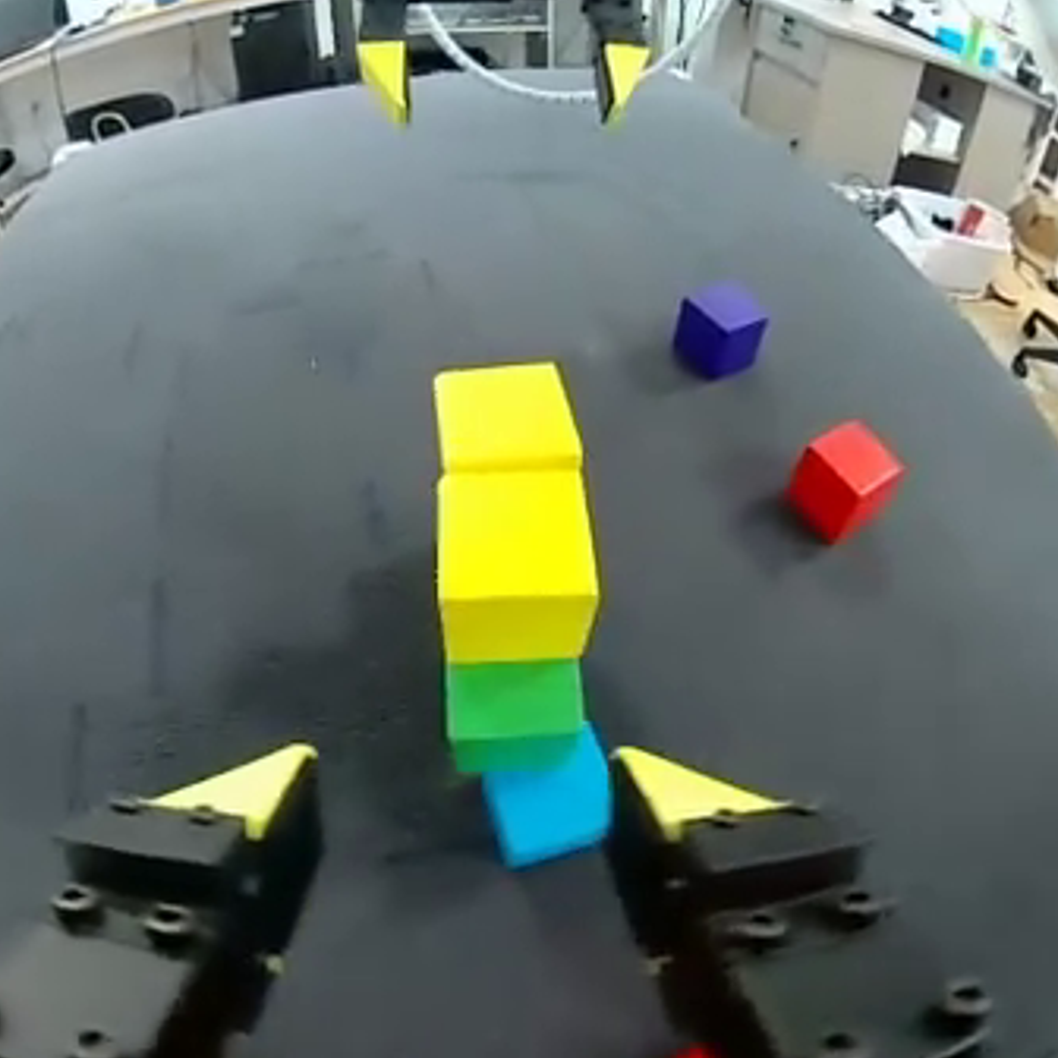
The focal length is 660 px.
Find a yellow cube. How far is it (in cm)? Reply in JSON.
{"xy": [517, 571], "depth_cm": 12.5}
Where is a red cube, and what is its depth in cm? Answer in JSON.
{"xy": [848, 477], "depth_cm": 21.3}
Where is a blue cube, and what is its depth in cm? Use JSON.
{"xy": [552, 810], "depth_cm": 15.2}
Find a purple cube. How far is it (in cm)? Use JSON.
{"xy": [722, 322], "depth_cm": 26.6}
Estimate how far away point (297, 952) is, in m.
0.154
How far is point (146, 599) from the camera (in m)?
0.225
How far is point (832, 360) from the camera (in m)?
0.299
